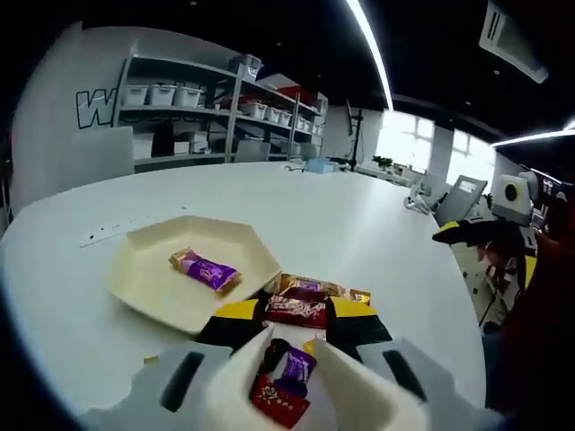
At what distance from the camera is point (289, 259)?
0.880 feet

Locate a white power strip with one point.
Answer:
(126, 229)

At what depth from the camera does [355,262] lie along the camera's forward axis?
0.28m

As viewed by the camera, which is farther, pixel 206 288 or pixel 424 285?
pixel 424 285

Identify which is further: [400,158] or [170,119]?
[400,158]

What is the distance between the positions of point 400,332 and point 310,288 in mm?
117

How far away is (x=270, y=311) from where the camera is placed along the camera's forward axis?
0.16 metres

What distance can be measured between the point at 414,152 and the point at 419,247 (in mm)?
5222

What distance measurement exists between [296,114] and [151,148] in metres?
2.51

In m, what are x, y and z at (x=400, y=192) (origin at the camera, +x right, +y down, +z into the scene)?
(0.699, -0.153, 1.071)

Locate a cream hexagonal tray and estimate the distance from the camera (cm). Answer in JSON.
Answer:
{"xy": [153, 287], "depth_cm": 15.5}

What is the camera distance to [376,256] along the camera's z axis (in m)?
0.30

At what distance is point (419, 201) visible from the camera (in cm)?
70.2

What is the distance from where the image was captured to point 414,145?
4.12 metres

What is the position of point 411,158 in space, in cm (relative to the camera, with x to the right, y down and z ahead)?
(326.8, -158.2, 427.2)

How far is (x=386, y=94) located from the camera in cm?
315.9

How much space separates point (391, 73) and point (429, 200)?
3.33 m

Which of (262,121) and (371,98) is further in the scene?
(371,98)

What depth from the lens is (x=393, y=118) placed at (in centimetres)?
423.4
